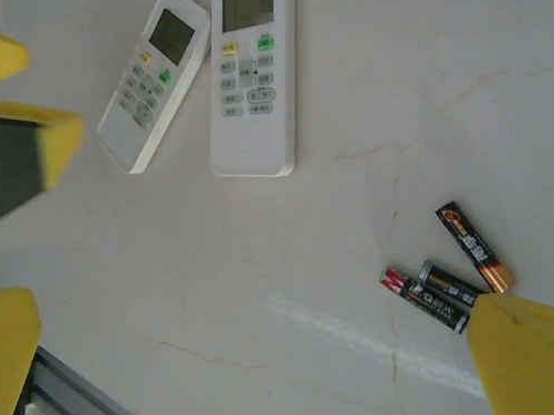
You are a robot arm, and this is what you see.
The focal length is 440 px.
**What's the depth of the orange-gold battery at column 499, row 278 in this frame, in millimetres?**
185 millimetres

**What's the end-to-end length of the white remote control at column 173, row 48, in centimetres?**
13.1 centimetres

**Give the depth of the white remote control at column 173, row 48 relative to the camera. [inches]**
11.8 inches

